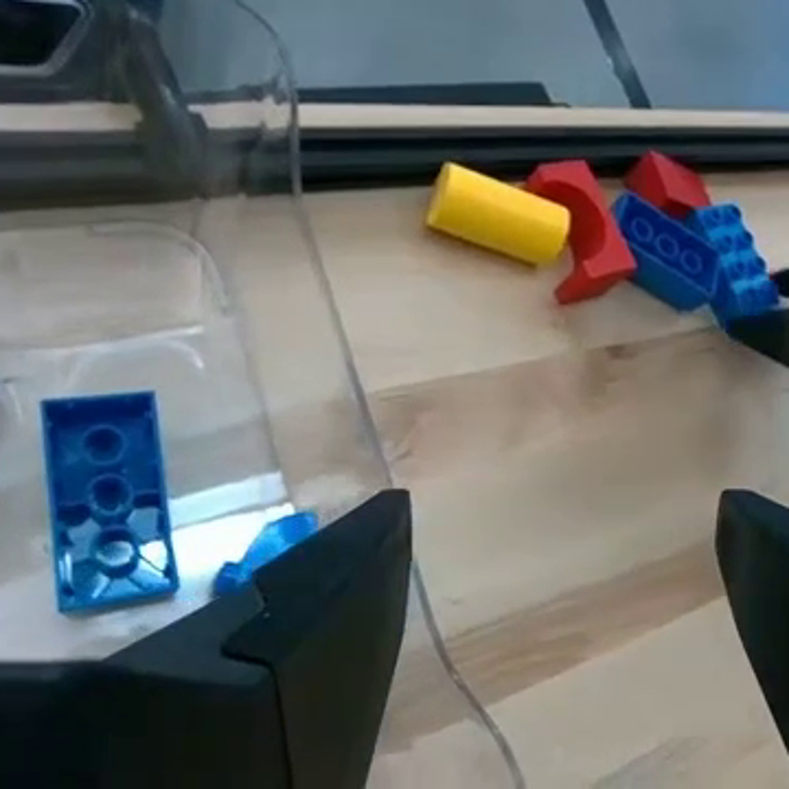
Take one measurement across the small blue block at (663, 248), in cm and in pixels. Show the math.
Physical span ≈ 3.9 cm
Opposite edges: (640, 283), (680, 223)
Span in pixels = √((680 - 640)² + (283 - 223)²) = 72 px
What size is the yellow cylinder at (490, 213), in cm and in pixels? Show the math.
Physical span ≈ 6.3 cm
Opposite edges: (434, 192), (563, 241)
Span in pixels = √((563 - 434)² + (241 - 192)²) = 138 px
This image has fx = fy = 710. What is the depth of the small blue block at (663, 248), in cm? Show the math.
Distance = focal length × physical span / span in pixels = 710 × 3.9 / 72 = 38.5 cm
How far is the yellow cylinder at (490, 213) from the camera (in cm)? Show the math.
Distance = focal length × physical span / span in pixels = 710 × 6.3 / 138 = 32.4 cm
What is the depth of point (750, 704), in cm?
32.0
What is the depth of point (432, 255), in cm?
32.5
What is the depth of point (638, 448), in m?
0.34
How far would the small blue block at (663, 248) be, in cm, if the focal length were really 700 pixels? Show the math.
Distance = focal length × physical span / span in pixels = 700 × 3.9 / 72 = 37.9 cm
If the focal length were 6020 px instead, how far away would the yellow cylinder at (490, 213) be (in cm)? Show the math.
Distance = focal length × physical span / span in pixels = 6020 × 6.3 / 138 = 274.8 cm
